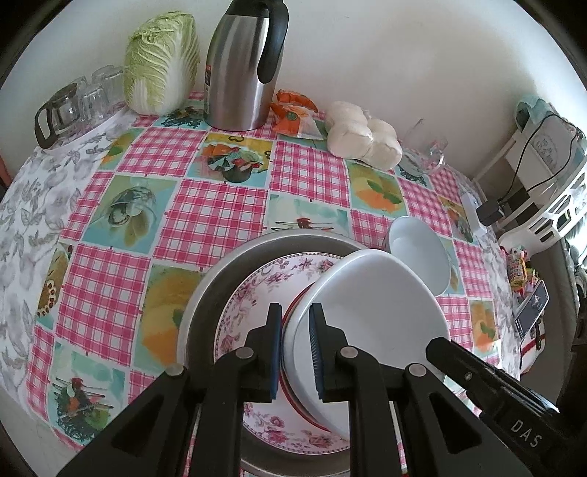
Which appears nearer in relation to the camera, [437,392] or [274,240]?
[437,392]

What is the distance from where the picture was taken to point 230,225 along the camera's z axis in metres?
0.263

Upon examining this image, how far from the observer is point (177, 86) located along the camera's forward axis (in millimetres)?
277

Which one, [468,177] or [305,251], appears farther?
[468,177]

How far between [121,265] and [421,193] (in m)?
0.525

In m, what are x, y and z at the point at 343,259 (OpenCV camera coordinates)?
(0.028, 0.004, 0.123)

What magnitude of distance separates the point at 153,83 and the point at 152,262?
30.3cm

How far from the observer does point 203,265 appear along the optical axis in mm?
233

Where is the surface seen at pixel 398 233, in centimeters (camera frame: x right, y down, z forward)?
(14.3, -2.5, 28.0)

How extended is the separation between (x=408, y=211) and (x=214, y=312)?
0.355 metres

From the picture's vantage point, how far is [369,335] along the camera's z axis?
15.8 centimetres

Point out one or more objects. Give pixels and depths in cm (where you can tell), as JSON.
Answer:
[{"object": "flowered plate", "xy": [252, 293], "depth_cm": 18.5}, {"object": "white bowl", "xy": [377, 315], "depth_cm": 15.5}, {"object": "red-rimmed dish", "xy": [293, 396]}, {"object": "metal pan", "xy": [205, 293], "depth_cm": 16.2}]

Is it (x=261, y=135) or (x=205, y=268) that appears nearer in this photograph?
(x=205, y=268)

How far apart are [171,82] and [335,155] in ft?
1.075

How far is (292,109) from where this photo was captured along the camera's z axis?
1.153 feet

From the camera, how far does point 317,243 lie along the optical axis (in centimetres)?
21.4

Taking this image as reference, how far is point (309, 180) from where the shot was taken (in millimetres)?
329

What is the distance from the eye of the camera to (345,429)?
3.17 inches
